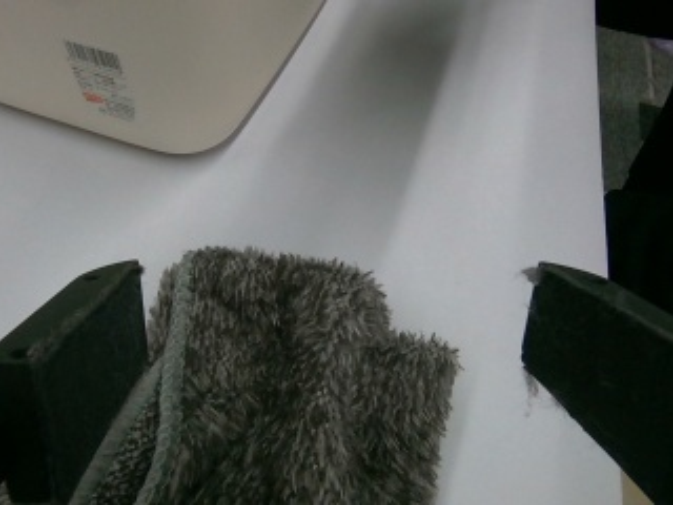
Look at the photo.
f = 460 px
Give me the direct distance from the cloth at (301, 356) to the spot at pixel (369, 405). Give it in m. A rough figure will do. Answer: 0.04 metres
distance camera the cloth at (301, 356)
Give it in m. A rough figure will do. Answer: It's roughly 0.13 metres from the lens.
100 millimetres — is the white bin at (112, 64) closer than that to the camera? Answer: no
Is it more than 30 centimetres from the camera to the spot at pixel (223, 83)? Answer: no
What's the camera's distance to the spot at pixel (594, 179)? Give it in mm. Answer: I'd estimate 255 millimetres.
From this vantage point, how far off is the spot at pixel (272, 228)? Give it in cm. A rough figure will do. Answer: I'd estimate 21 centimetres.
